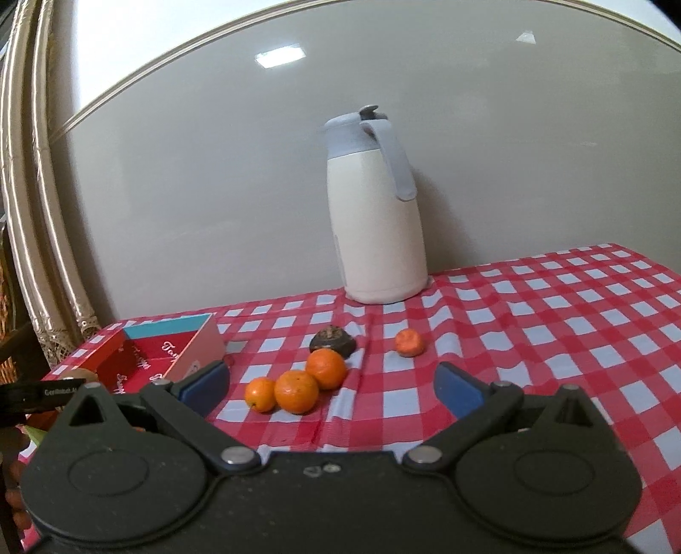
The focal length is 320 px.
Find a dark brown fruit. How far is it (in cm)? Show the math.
Pixel: (333, 341)
Opposite edges: (313, 337), (356, 346)
Apparent size = sqrt((356 - 313)^2 + (346 - 337)^2) = 44 px
True size ≈ 4.7 cm
Depth = focal length * true size / apparent size = 320 * 4.7 / 44 = 34.2 cm
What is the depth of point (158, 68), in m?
0.454
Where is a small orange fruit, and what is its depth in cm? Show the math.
Pixel: (409, 343)
Opposite edges: (396, 351), (422, 335)
Apparent size = sqrt((422 - 396)^2 + (351 - 335)^2) = 31 px
True size ≈ 2.9 cm
Depth = focal length * true size / apparent size = 320 * 2.9 / 31 = 29.9 cm
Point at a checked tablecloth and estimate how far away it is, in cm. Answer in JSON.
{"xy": [553, 323], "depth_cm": 27.8}
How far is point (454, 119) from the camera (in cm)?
43.7
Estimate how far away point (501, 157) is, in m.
0.444
